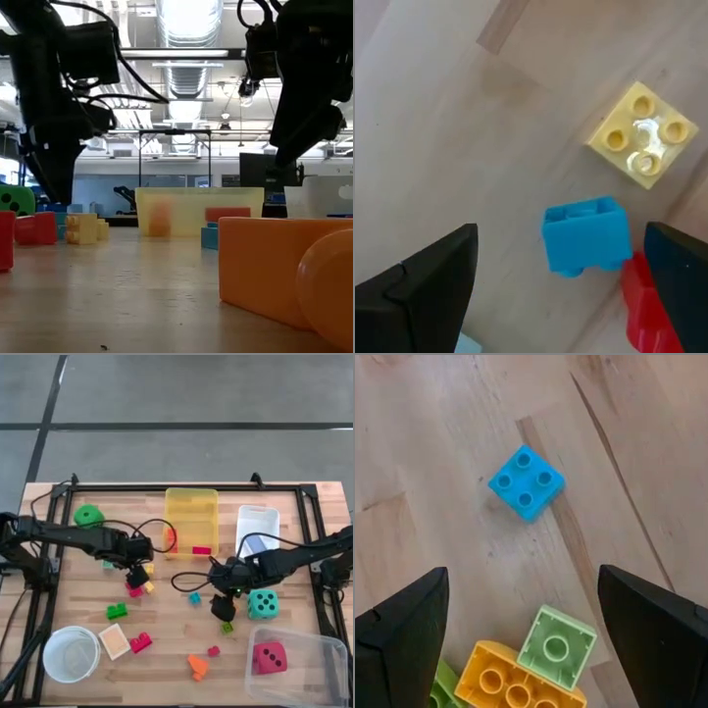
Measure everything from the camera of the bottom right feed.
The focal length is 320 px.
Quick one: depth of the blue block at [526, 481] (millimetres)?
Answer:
181 millimeters
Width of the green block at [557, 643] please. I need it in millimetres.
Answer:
32 millimeters
